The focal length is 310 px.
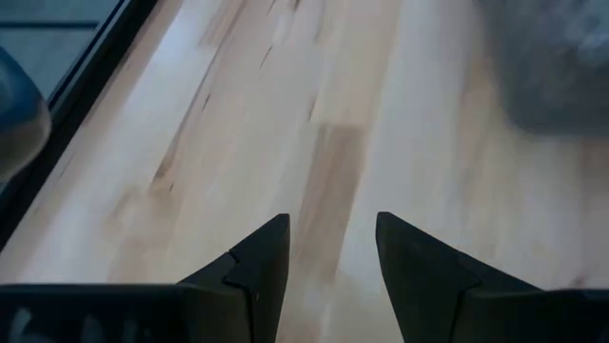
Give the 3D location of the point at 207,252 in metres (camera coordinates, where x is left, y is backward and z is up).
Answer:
(0.055, -0.170, -0.042)

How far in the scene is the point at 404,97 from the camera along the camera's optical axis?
178mm

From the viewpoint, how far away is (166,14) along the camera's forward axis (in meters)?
0.27

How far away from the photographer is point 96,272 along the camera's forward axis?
0.18 metres

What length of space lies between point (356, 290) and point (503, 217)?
0.246ft

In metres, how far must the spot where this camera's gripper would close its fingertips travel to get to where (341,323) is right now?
0.06

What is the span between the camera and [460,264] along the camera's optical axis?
2.66 inches

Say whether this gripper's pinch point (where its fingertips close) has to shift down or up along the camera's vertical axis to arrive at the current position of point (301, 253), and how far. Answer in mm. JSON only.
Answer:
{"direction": "down", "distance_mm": 21}

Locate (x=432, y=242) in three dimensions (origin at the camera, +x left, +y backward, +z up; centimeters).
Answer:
(-3.3, -8.0, -1.8)

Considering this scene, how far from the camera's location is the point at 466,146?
0.16 m

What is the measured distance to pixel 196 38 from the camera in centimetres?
24.8

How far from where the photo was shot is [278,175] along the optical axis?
0.18m

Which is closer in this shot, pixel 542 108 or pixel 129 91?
pixel 542 108

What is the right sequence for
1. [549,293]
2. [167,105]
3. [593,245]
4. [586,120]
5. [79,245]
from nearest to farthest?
[549,293], [593,245], [586,120], [79,245], [167,105]

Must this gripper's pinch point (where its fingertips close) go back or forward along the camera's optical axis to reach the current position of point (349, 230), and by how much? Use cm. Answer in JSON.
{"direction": "forward", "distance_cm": 4.6}

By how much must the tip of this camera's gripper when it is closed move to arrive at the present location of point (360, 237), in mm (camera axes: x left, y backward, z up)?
(-16, -43, -12)

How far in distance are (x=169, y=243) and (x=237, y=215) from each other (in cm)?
4.4

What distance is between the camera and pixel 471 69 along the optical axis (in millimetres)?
175

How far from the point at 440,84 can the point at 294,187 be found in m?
0.10

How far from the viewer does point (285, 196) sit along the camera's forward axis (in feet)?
0.56

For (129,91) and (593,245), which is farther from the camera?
(129,91)

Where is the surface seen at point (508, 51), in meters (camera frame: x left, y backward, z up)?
(-0.114, -0.173, 0.070)

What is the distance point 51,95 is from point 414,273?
11.31 inches

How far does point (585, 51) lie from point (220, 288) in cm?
21.1

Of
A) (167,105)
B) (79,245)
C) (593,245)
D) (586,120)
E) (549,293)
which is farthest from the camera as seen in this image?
(167,105)

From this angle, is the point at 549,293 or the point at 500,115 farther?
the point at 500,115
